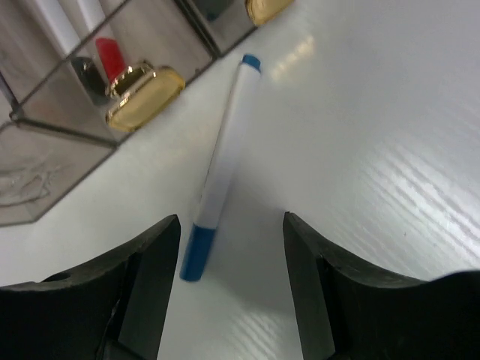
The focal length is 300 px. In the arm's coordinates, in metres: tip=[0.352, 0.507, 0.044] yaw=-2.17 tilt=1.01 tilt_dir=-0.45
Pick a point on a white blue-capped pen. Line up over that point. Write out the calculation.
White blue-capped pen: pixel (223, 165)
Where the gripper would land: (235, 220)
Gap right in the picture ≈ -0.005 m
Gap up in the picture ≈ 0.029 m
Picture right, in the arm's axes = (cos(yaw), sin(yaw)) = (cos(-2.17), sin(-2.17)) = (-0.564, -0.826)
Picture up, in the arm's axes = (-sin(yaw), cos(yaw)) = (0.826, -0.564)
Move = gap right × picture right + gap up × picture up = -0.005 × (-0.564, -0.826) + 0.029 × (0.826, -0.564) = (0.027, -0.012) m
Target = tip + move = (0.352, 0.507) + (0.027, -0.012) = (0.379, 0.495) m
Distance to move = √(0.027² + (-0.012)²) = 0.030 m
Already lined up (within 0.02 m)? 0.030 ≥ 0.02, so no
